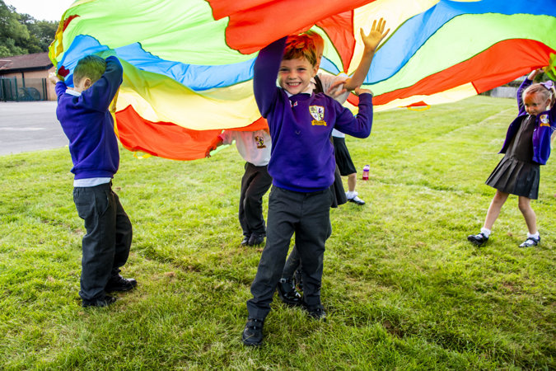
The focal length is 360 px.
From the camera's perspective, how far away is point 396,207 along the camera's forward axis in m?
5.04

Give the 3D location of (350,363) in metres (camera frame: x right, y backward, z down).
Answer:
(0.45, -2.25, 1.11)

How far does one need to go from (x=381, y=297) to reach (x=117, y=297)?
83.3 inches

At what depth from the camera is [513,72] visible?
3.03m

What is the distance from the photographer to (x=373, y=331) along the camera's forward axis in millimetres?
2510

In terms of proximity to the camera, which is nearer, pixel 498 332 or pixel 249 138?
pixel 498 332

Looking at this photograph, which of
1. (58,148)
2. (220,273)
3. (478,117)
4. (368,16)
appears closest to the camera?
(368,16)

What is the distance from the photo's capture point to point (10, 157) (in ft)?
25.2

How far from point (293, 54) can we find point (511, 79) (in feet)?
6.91

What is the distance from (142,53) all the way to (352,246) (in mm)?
2667

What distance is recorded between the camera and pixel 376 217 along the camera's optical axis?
4680 mm

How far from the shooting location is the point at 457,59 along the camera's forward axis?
9.51 feet

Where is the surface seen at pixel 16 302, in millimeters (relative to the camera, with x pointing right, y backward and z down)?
(-1996, -2758, 894)

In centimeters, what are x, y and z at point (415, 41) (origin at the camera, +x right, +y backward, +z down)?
(107, -283, -112)

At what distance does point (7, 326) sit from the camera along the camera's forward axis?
98.7 inches

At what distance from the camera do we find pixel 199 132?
3668mm

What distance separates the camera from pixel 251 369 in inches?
86.0

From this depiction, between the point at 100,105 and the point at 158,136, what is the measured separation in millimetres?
1130

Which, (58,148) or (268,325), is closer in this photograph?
(268,325)

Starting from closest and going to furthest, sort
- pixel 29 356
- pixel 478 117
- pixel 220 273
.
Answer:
pixel 29 356
pixel 220 273
pixel 478 117

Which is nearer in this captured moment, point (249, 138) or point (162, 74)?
point (162, 74)

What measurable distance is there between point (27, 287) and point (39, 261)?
0.44 metres

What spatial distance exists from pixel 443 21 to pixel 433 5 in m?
0.21
